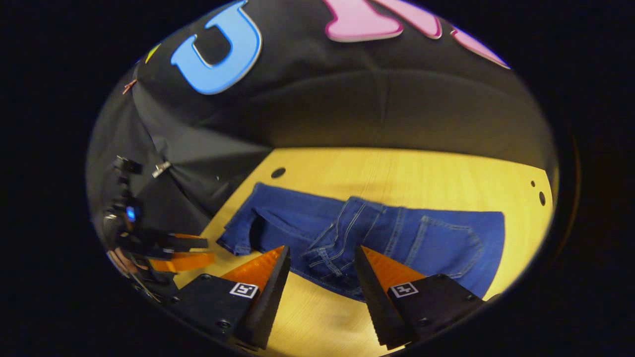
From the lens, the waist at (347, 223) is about 0.305m away.
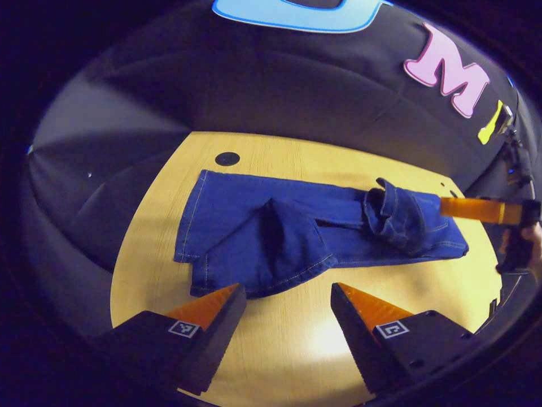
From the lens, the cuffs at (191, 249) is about 0.234m away.
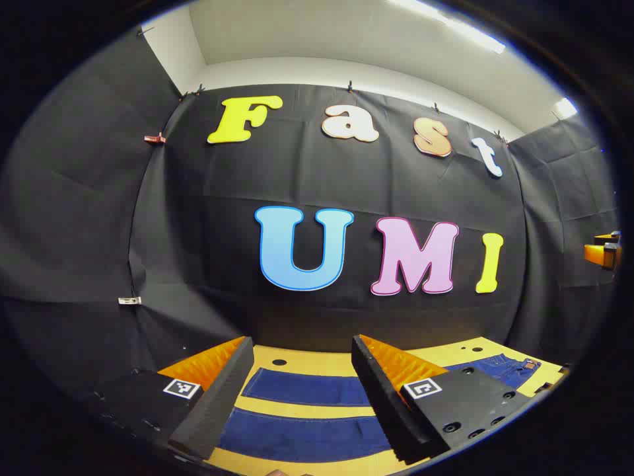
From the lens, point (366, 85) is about 0.897m away.
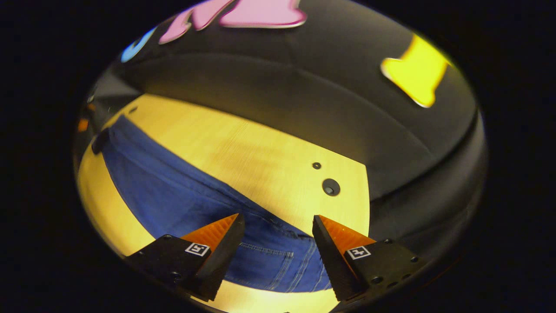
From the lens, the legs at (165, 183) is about 0.216m away.
